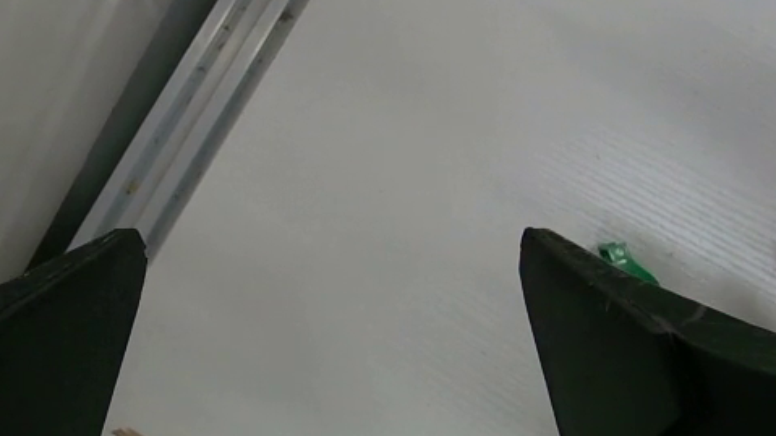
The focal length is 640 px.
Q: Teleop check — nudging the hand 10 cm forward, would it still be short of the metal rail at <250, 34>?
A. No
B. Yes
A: B
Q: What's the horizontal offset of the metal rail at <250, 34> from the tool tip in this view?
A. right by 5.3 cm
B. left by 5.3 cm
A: B
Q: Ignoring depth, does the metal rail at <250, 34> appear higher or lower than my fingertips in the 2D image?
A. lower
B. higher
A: B
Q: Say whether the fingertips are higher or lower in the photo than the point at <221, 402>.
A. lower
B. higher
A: B
